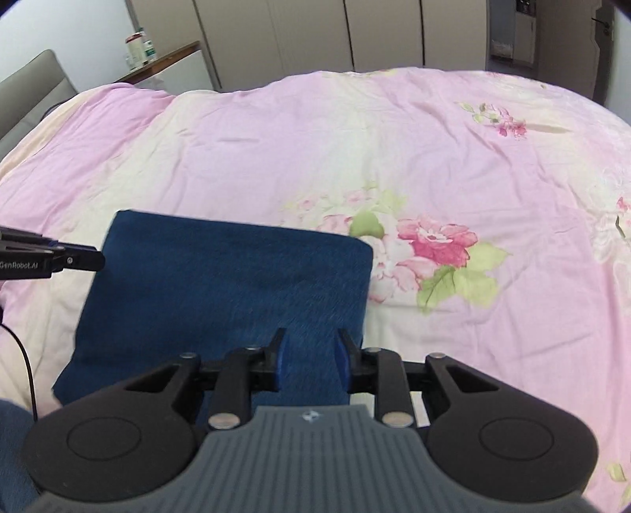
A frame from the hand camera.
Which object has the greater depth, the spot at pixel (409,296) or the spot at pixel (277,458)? the spot at pixel (409,296)
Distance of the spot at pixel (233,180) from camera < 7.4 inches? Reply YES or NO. NO
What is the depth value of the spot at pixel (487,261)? roughly 9.2 inches
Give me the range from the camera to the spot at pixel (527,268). roughly 8.7 inches
